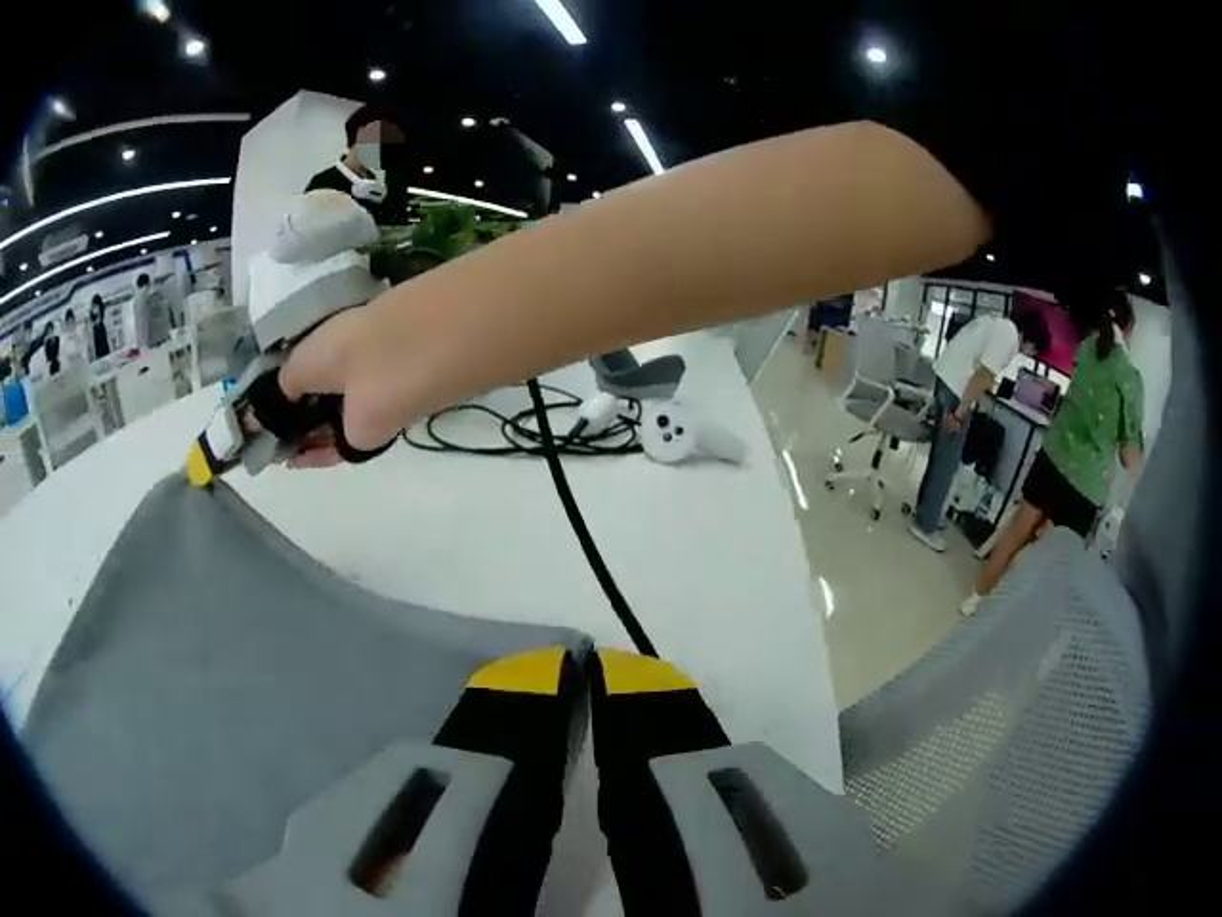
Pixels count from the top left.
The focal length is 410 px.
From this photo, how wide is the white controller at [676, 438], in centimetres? 5.7 centimetres.
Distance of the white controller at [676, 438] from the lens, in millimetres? 454 millimetres.
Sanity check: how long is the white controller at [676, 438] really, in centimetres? 11.0 centimetres.
